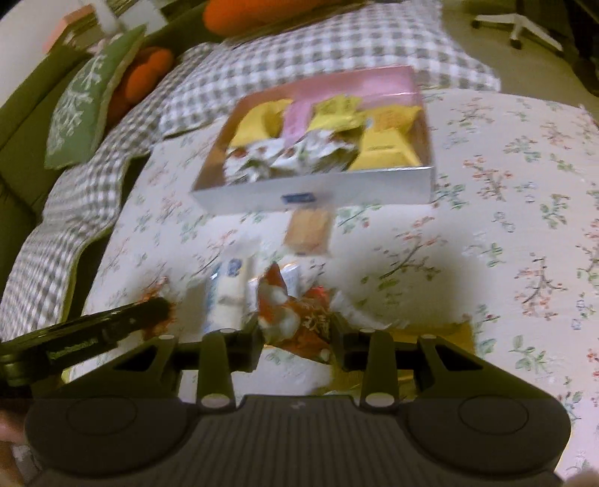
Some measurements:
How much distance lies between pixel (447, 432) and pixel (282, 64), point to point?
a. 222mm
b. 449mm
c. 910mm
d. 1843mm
b
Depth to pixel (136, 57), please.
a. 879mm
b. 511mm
b
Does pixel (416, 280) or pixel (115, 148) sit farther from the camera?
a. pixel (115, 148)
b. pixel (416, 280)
a
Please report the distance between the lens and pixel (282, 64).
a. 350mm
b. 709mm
a
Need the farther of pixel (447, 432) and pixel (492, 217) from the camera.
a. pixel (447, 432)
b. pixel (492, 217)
b
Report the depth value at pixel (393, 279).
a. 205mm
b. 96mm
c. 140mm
a
